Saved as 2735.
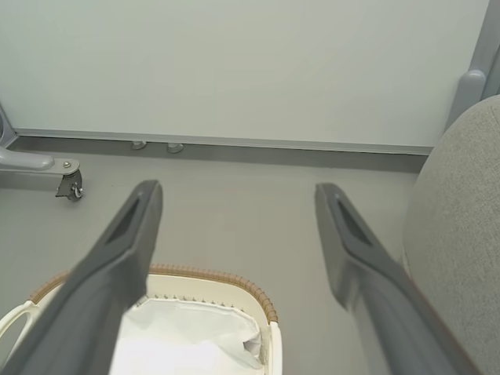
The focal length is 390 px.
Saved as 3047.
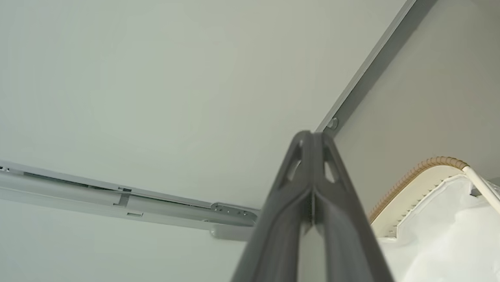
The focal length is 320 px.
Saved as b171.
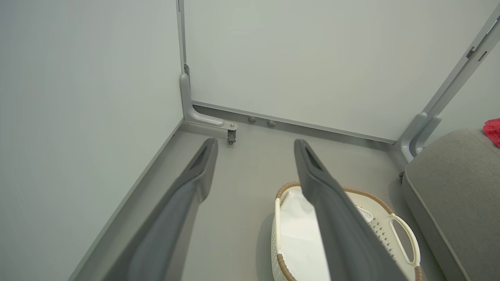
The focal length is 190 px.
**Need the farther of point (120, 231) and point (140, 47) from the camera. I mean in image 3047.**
Point (120, 231)

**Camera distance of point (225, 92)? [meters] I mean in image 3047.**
0.770 metres

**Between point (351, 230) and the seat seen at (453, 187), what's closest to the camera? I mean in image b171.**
Point (351, 230)

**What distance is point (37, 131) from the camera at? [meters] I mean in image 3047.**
0.806 metres

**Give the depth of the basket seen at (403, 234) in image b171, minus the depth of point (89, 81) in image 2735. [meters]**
-0.330 metres

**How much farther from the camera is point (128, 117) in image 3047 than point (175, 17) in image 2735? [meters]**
0.164 metres

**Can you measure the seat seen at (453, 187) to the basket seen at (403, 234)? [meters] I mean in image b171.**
0.193 metres

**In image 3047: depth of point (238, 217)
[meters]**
1.052 metres

